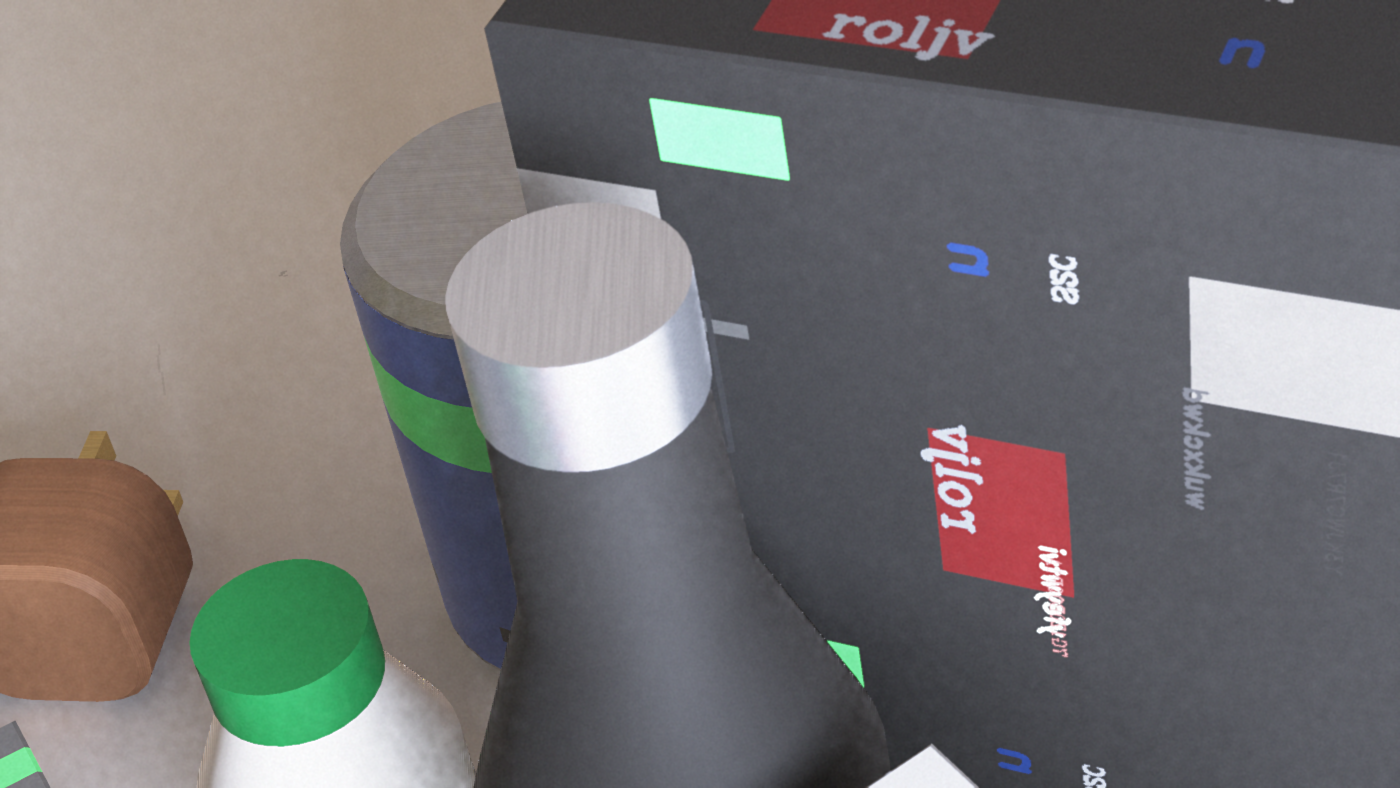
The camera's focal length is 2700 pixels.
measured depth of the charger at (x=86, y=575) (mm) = 571
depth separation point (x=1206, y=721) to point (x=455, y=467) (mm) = 157
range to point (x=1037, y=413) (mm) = 353
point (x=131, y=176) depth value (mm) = 743
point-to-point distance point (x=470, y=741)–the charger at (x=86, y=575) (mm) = 89
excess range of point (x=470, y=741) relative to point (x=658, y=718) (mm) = 228
